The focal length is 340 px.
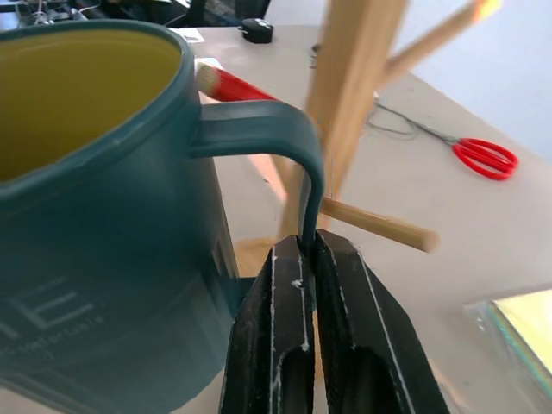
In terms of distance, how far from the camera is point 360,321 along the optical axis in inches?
2.42

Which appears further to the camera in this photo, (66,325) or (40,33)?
(40,33)

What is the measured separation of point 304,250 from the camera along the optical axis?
9.3cm

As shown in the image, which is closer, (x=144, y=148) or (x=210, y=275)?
(x=144, y=148)

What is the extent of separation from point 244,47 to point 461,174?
1.442 ft

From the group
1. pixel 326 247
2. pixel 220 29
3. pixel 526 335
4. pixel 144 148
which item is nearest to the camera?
pixel 144 148

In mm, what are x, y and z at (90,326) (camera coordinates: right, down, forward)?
(-40, 27, 75)

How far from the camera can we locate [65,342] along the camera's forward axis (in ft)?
0.246

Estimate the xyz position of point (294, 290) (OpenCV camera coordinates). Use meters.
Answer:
(0.005, 0.017, 0.069)

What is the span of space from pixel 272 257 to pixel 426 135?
1.531 ft

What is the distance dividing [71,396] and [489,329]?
28.9 cm

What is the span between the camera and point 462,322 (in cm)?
26.6

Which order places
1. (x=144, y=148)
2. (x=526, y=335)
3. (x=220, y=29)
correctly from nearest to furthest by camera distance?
1. (x=144, y=148)
2. (x=526, y=335)
3. (x=220, y=29)

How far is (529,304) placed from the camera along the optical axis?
279 millimetres

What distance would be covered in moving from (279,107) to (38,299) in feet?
0.211

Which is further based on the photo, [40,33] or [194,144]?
[40,33]

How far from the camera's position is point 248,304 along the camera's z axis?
0.222ft

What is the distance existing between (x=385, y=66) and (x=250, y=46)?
1.849 feet

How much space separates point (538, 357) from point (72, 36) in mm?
343

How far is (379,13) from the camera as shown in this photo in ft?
0.387

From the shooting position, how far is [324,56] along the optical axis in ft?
0.444

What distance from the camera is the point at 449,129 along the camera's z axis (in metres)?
0.497

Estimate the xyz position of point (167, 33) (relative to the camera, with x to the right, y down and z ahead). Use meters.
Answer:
(-0.027, -0.045, 0.087)
